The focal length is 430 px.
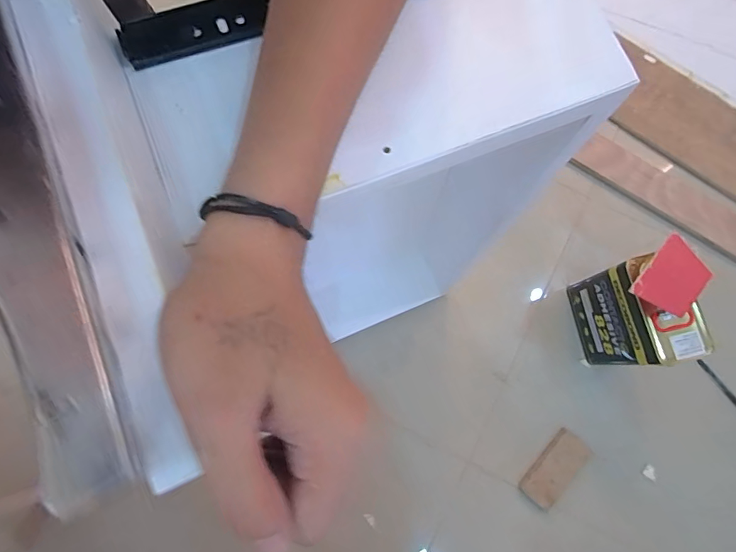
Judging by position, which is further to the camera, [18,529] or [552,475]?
[18,529]

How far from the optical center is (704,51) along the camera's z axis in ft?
3.272

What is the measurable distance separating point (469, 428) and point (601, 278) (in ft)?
1.216

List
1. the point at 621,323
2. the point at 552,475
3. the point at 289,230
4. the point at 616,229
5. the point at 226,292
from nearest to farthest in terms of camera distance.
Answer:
the point at 226,292
the point at 289,230
the point at 621,323
the point at 552,475
the point at 616,229

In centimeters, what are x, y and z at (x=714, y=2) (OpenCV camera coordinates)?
(83.4, -65.9, 96.3)

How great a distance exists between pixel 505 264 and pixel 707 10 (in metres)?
0.829

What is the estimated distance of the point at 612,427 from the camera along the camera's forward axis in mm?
780

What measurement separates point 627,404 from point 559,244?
13.31 inches

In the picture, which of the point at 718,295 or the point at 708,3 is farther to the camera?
the point at 708,3

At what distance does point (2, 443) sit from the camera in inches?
39.03

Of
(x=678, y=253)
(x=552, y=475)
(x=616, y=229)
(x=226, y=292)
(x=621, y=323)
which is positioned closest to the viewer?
(x=226, y=292)

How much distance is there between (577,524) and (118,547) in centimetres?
90.7

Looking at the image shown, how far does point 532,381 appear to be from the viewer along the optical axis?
82.0cm

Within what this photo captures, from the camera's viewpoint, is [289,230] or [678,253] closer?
[289,230]

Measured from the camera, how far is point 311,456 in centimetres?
14.6

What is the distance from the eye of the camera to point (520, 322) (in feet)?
2.789

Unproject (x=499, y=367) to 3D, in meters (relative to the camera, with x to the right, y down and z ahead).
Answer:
(0.262, 0.181, 0.836)

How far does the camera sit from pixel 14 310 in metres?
0.140

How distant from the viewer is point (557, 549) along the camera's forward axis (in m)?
0.735

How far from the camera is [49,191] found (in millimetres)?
155

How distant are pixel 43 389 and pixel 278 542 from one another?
0.086 m

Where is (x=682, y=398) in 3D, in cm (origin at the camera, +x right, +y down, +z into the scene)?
(61.8, 24.1, 79.2)

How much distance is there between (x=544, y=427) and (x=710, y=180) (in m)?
0.628
